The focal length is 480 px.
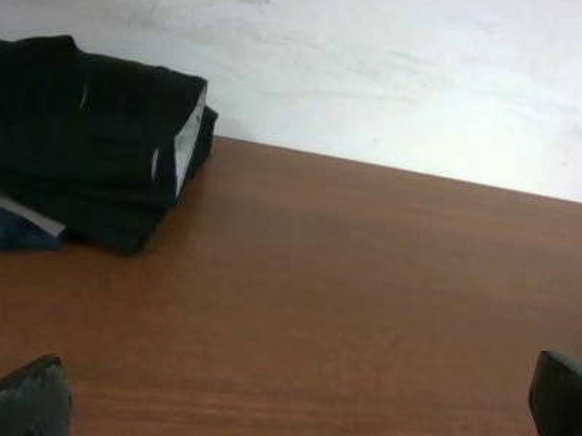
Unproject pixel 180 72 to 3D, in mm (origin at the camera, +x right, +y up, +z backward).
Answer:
(-122, 161, -528)

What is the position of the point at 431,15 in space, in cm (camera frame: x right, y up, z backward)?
(16.3, 23.6, -54.5)

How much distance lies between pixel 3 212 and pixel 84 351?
12.6 centimetres

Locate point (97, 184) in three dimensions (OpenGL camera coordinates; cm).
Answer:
(-13.9, 2.4, -34.8)

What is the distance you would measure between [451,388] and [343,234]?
189 millimetres

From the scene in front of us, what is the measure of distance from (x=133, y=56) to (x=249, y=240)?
0.295m

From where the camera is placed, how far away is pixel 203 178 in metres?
0.518

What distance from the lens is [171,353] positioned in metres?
0.309

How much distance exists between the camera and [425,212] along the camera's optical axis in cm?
55.4

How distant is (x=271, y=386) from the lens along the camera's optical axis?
0.302 m

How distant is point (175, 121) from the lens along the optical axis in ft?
1.363

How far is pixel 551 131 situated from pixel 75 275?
0.591m

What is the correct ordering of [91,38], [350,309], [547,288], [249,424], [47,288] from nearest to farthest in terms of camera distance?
[249,424], [47,288], [350,309], [547,288], [91,38]

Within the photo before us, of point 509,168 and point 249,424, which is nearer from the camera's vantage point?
point 249,424

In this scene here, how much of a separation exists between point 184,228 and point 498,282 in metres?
0.302

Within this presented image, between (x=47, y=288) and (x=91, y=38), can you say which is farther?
(x=91, y=38)

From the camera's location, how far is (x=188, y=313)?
1.120ft

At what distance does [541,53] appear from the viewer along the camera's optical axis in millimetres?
567

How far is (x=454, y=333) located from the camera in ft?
1.248

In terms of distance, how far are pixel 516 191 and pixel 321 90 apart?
1.033 feet

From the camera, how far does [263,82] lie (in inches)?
23.17

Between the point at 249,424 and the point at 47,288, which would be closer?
the point at 249,424

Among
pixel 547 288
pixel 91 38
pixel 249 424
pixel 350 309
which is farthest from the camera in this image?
pixel 91 38
